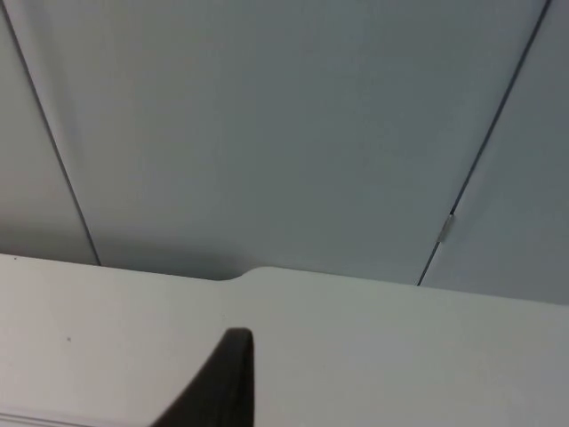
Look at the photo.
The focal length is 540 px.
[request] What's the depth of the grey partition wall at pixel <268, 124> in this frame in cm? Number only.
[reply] 48.6
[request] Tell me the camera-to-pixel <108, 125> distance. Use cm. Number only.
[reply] 51.6
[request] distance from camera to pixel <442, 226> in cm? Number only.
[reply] 56.4
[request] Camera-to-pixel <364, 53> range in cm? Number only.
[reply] 41.5
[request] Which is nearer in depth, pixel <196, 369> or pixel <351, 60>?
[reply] pixel <351, 60>
